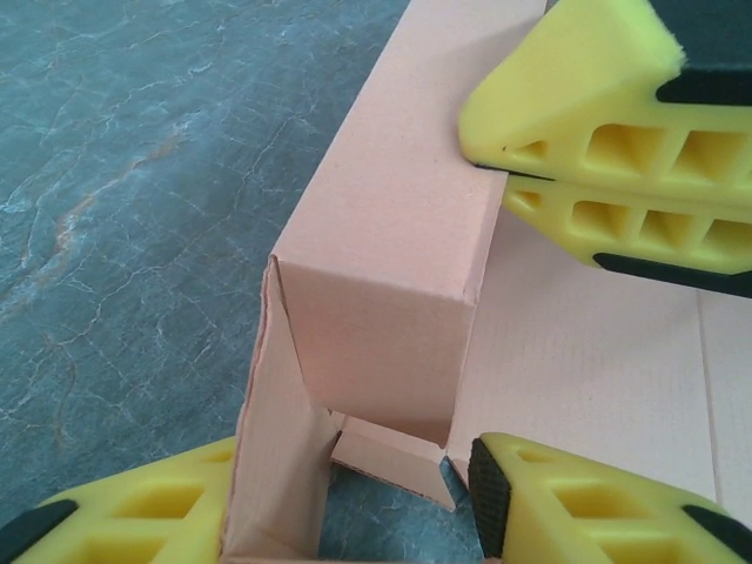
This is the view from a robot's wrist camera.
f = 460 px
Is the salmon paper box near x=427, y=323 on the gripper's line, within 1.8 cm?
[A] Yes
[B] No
[B] No

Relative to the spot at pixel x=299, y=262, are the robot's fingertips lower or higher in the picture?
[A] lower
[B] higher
[A] lower

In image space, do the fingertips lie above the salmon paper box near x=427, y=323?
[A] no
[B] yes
[A] no

